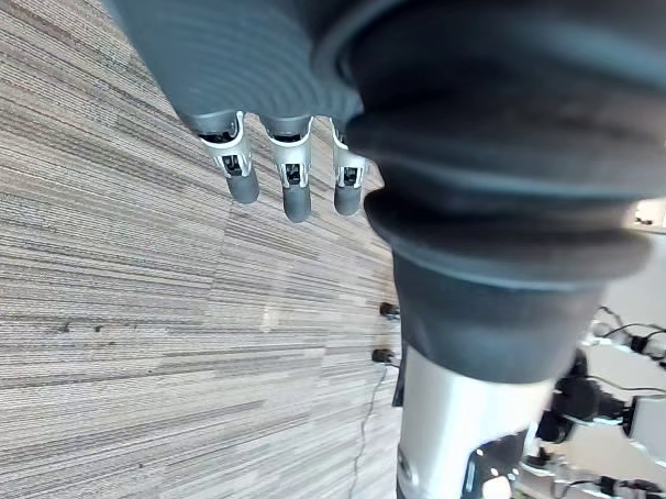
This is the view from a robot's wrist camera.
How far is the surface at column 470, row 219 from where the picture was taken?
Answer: 60 mm
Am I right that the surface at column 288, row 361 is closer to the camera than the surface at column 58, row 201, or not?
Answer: no
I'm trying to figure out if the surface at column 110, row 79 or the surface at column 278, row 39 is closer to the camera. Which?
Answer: the surface at column 278, row 39
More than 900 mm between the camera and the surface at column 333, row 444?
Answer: yes
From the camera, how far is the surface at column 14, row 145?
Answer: 408 mm
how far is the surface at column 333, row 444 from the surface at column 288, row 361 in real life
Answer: 440 mm
